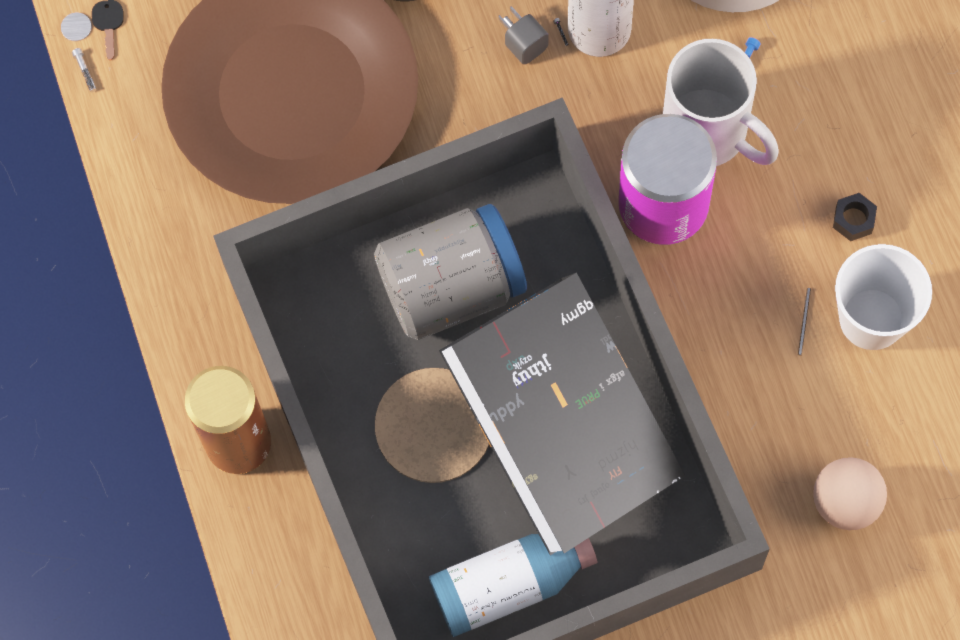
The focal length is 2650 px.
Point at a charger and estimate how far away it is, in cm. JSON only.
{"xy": [525, 37], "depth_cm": 217.9}
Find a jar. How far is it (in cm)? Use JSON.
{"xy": [450, 270], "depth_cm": 207.0}
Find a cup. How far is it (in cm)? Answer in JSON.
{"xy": [881, 295], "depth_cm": 214.0}
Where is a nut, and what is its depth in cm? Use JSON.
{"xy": [854, 204], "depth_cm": 215.7}
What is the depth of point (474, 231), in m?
2.078
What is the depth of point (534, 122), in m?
2.115
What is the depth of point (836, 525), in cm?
205.8
